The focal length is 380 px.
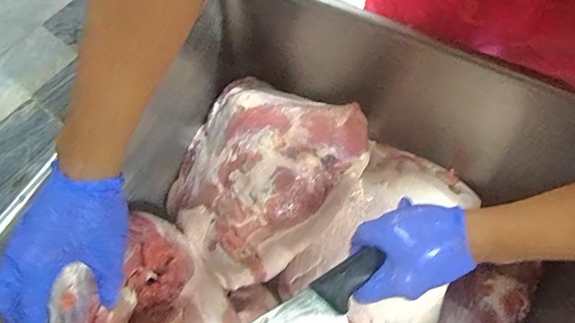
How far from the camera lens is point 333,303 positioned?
0.344 m

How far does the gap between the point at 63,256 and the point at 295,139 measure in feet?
0.901

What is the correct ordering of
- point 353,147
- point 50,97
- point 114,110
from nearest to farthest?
point 114,110, point 353,147, point 50,97

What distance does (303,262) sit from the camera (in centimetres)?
59.0

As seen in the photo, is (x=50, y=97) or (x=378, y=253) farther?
(x=50, y=97)

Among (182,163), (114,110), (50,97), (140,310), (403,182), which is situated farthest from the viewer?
(50,97)

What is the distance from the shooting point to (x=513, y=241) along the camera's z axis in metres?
0.312

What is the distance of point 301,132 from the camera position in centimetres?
48.2

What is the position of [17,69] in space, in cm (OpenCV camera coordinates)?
(-84.3, -28.9, 119.8)

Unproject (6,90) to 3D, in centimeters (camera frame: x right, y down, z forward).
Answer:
(-85.8, -21.7, 116.9)

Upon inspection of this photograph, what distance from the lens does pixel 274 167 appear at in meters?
0.467

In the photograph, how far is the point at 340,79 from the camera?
2.162ft

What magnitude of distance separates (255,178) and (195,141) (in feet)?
0.740

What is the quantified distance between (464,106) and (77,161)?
1.902ft

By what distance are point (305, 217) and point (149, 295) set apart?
196 mm

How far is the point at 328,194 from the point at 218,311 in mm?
188

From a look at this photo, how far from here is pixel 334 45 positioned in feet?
2.078

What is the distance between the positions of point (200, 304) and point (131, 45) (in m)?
0.277

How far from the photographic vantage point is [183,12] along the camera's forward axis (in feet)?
0.988

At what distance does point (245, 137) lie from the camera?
1.676 ft

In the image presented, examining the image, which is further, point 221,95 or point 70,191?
point 221,95

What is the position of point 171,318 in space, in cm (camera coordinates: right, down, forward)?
(-12.0, 16.3, 39.8)

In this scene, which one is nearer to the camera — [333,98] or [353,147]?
[353,147]
